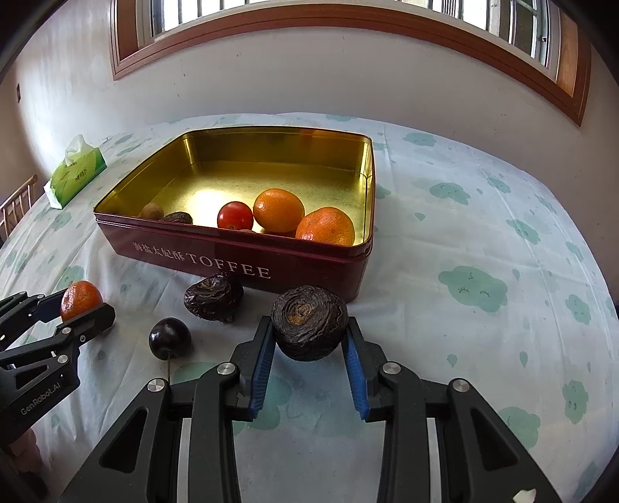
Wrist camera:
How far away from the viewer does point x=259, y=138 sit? Approximately 0.252 m.
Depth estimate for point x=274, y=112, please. 0.537 m or so.
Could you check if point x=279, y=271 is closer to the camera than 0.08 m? No
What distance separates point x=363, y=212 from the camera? About 0.214 m from the camera.
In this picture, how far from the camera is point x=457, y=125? The camera is 0.435 m from point x=457, y=125.
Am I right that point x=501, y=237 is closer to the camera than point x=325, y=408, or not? No
